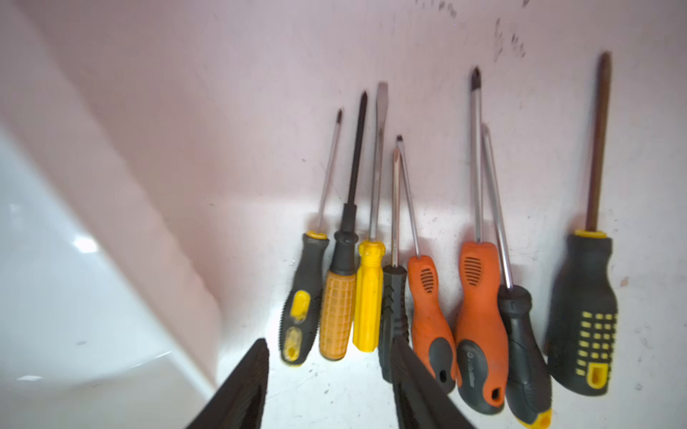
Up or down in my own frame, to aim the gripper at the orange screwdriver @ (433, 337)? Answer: In the tool frame, the vertical direction toward the orange screwdriver @ (433, 337) is down.
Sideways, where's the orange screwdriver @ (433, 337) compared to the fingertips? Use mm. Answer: Roughly 58 mm to the right for the orange screwdriver @ (433, 337).
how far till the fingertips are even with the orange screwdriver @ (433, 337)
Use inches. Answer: About 1.4 in, forward only.
